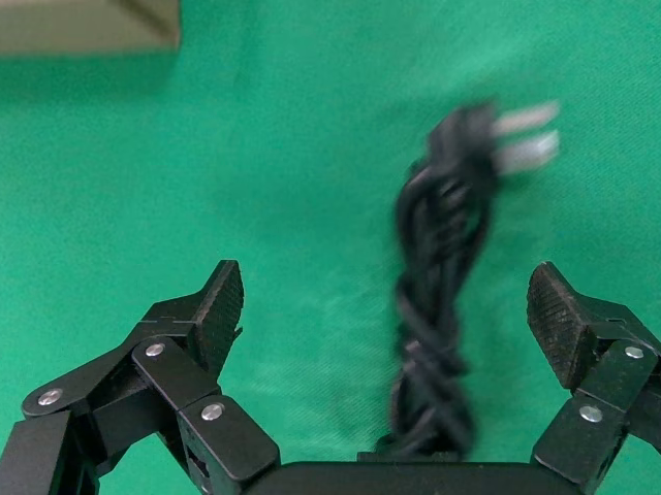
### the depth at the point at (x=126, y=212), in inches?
8.9 inches

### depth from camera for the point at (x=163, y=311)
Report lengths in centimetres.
12.7 centimetres

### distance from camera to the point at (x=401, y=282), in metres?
0.193 metres

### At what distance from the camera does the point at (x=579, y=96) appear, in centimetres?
17.8 centimetres

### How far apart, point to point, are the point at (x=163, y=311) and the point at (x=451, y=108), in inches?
5.5 inches

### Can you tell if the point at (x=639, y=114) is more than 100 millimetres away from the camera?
yes

